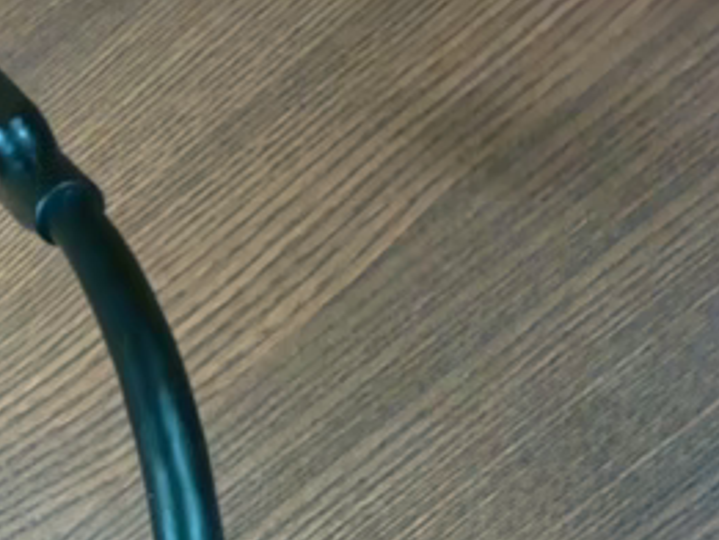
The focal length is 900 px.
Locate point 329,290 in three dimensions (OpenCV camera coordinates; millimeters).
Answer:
(-7, 5, 197)

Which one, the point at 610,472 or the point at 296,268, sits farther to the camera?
the point at 296,268

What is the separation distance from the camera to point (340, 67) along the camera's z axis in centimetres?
21.8

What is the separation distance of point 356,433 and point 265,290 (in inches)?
1.50

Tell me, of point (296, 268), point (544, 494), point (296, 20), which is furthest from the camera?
point (296, 20)

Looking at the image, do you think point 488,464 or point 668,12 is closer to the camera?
point 488,464

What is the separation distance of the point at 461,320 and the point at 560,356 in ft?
0.067

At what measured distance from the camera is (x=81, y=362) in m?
0.197

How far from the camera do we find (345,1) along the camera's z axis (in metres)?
0.225

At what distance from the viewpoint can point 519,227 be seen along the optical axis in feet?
0.649

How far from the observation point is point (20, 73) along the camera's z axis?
0.230 metres

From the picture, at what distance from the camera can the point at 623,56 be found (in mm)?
210

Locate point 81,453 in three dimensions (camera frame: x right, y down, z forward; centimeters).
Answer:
(-6.1, 4.0, 18.8)

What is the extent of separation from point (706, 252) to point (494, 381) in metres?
0.049

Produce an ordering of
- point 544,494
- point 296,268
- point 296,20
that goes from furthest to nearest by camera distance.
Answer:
point 296,20 → point 296,268 → point 544,494

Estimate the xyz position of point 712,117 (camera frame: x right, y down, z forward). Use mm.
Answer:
(71, -31, 202)

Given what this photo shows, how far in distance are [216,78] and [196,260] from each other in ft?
0.158

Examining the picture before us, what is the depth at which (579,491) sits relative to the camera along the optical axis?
0.577ft

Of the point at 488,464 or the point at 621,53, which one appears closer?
the point at 488,464

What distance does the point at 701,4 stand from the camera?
0.213m

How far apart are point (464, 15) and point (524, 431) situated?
9.9 cm

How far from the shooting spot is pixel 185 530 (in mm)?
77

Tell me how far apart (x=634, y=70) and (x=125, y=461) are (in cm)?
13.9
